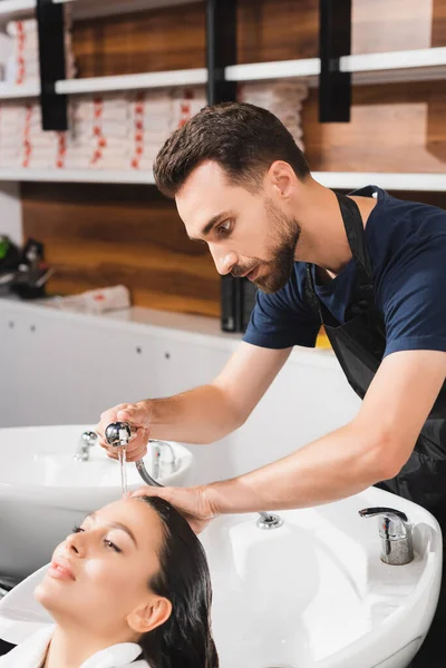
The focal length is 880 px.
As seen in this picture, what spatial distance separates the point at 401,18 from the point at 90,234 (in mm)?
1595

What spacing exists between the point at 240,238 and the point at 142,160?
5.39ft

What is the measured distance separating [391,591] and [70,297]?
7.88 feet

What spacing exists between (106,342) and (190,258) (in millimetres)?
454

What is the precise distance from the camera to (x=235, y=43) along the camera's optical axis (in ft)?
8.93

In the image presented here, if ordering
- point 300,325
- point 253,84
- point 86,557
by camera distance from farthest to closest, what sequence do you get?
1. point 253,84
2. point 300,325
3. point 86,557

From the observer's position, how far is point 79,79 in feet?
10.3

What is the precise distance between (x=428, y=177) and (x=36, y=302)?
178cm

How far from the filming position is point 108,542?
1174mm

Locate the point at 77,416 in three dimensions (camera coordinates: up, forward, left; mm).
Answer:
(-310, 3268, 542)

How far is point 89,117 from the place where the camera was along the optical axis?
3.13 metres

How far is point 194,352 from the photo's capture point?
9.50 feet

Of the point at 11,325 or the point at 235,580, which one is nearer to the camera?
the point at 235,580

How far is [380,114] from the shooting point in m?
2.69

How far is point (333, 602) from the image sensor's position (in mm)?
1344

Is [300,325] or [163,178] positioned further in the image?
[300,325]

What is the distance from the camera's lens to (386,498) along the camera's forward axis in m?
1.49

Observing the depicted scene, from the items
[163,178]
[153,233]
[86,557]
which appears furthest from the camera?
[153,233]

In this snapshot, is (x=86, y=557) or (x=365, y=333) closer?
(x=86, y=557)

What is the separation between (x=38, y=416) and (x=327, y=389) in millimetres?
1336

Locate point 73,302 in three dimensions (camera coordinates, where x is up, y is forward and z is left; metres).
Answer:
(0.12, 3.38, 0.58)

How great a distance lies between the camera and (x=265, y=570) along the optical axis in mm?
1439

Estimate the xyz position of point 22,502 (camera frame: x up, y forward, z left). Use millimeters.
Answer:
(-295, 1533, 350)
